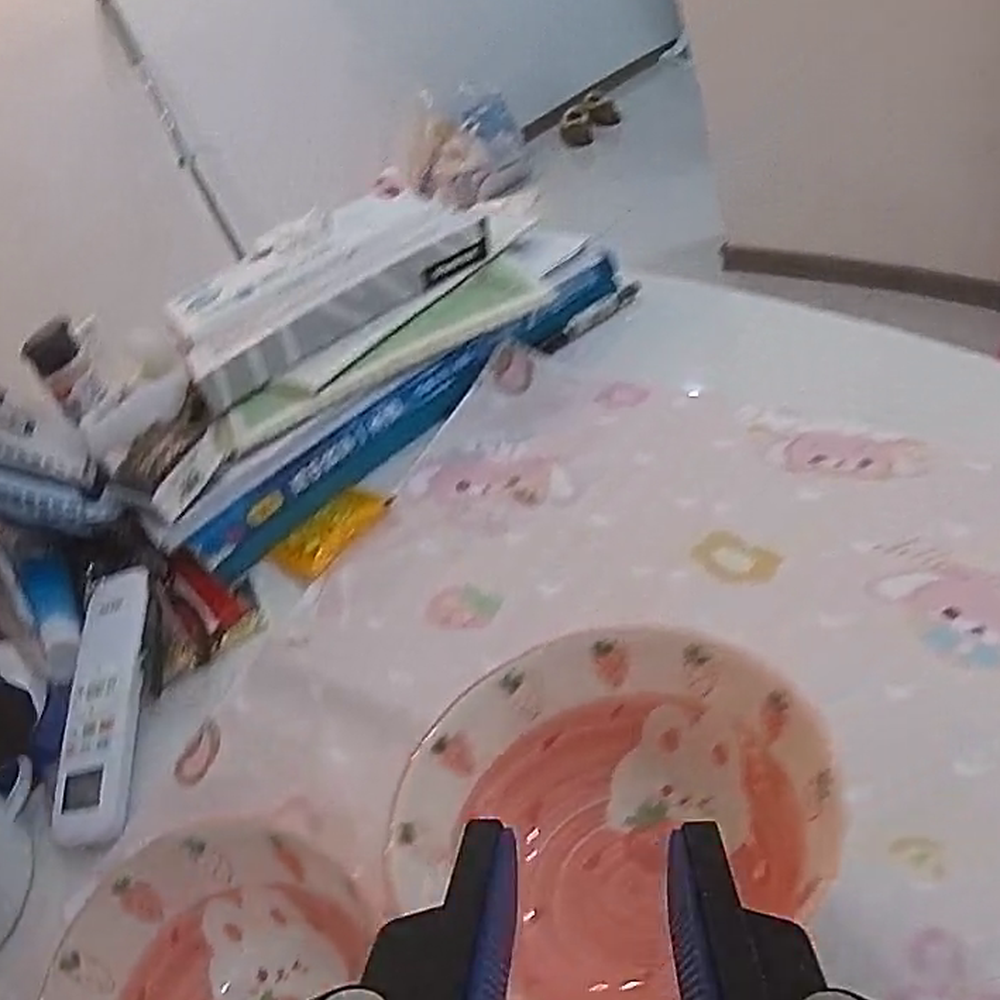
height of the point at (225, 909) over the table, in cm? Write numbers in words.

five centimetres

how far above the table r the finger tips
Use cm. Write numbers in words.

fourteen centimetres

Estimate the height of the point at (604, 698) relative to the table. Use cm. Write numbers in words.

four centimetres

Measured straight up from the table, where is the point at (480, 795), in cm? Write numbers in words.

three centimetres

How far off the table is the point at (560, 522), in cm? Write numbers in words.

zero centimetres

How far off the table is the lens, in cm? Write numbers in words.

twenty-six centimetres

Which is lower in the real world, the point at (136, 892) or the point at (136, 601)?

the point at (136, 601)

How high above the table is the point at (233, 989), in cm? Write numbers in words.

four centimetres

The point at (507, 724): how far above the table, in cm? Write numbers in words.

four centimetres

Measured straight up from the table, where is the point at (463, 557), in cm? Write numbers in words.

zero centimetres

